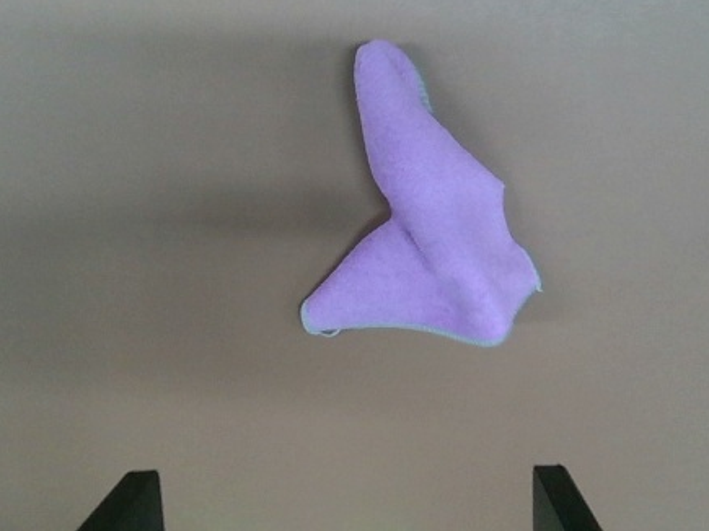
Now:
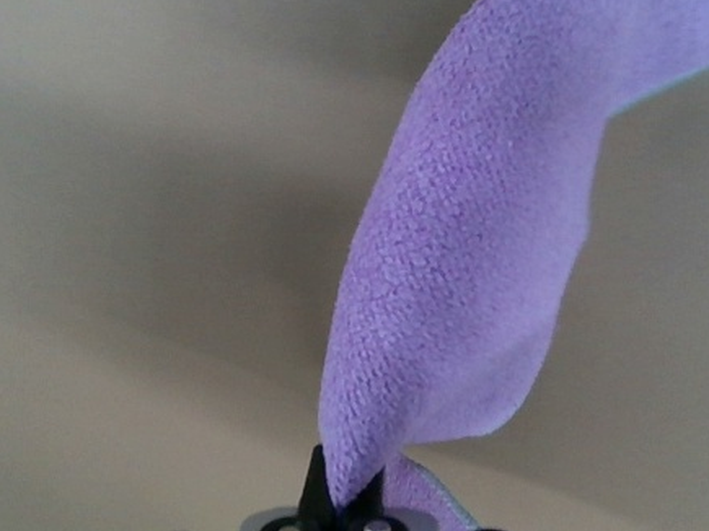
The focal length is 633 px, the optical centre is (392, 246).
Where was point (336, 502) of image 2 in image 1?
on the gripper
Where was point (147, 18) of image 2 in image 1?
[136, 127]
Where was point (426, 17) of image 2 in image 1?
[297, 96]
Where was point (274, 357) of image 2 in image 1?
[250, 310]
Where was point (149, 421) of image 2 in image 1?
[172, 386]
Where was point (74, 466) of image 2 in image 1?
[117, 444]
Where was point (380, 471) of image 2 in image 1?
on the gripper
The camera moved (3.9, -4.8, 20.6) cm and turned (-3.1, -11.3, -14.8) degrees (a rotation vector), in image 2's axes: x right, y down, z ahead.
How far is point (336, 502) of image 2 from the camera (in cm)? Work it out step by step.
Match in image 1: it moves with the camera, so can't triangulate
Estimated depth ≈ 13.1 cm
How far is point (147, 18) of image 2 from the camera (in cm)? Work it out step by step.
Match in image 1: (136, 127)
Lens distortion: small
Without the rotation = (136, 127) rotated by (3.1, 11.3, 14.8) degrees = (309, 55)
Parallax in x = 309 − 147 = 162 px
Pixels from centre = 309 − 392 = -83 px
Depth = (focal length × move right − pixels from centre × move ahead) ÷ parallax = (633 × 3.9 − (-83) × 20.6) ÷ 162 = (2468.7 − (-1709.8)) ÷ 162 = 4178.5 ÷ 162 = 25.8 cm
